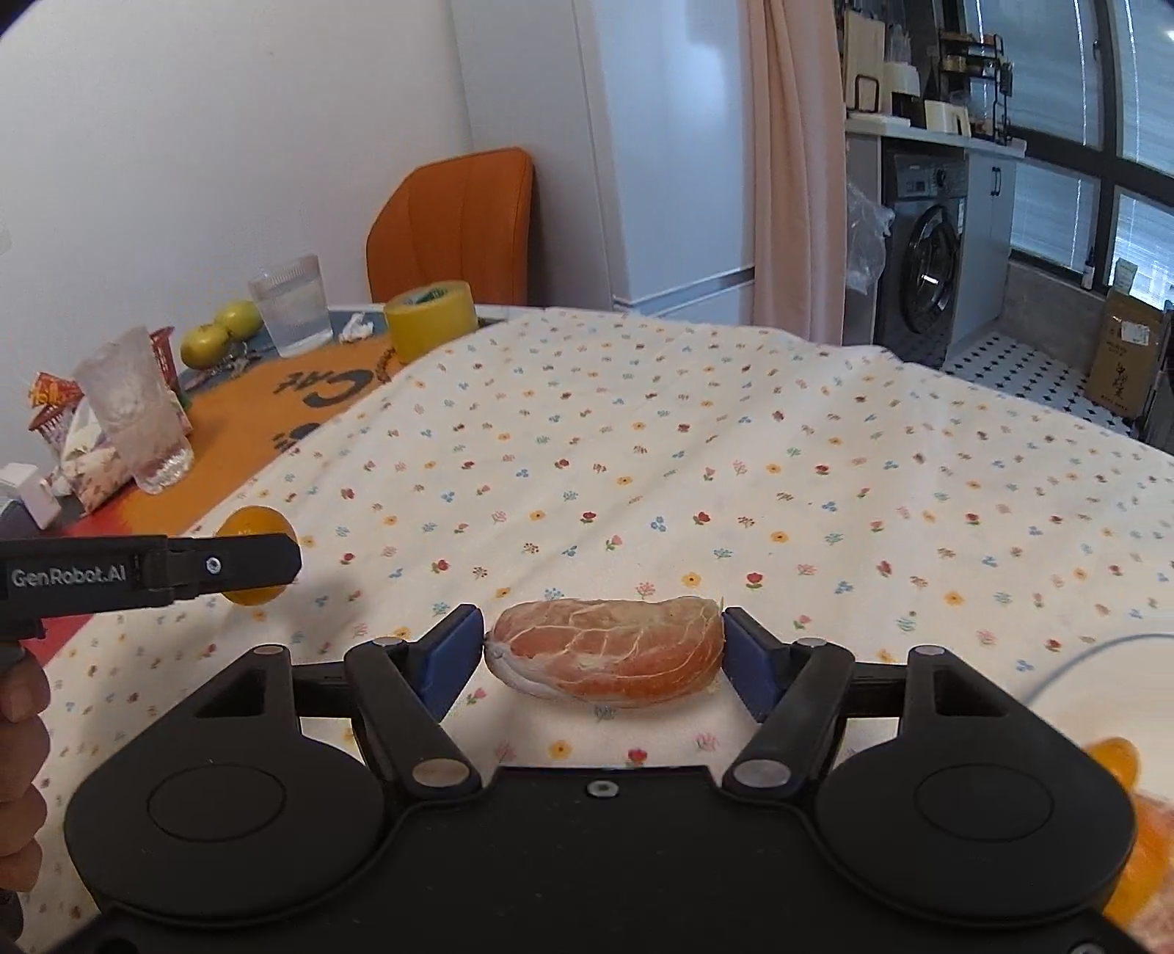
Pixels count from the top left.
- Length of the peeled grapefruit segment (longest side)? Answer in a sentence.
- The overall length of the peeled grapefruit segment works out to 56 millimeters.
- How far does the camera sit from the peeled grapefruit segment? Answer in a sentence.
- The camera is separated from the peeled grapefruit segment by 120 millimeters.
- Depth estimate for the flowered tablecloth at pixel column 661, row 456, please. Answer in a sentence.
- Along the camera's viewing axis, the flowered tablecloth is 291 millimeters out.
